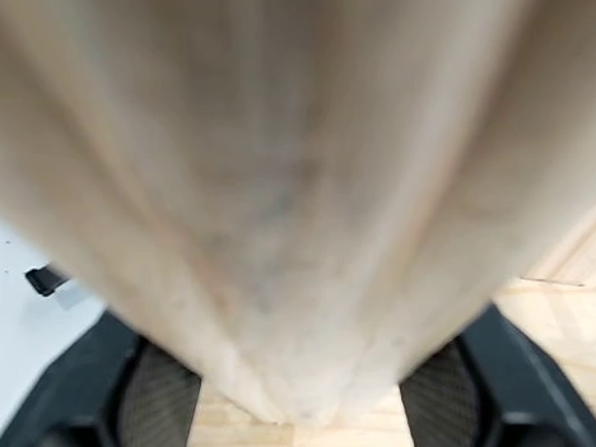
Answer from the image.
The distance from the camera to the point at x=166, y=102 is 4.3 centimeters.
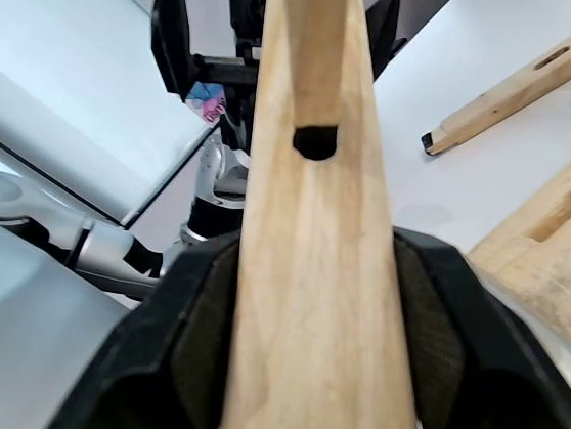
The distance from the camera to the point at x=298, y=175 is 8.6 centimeters.
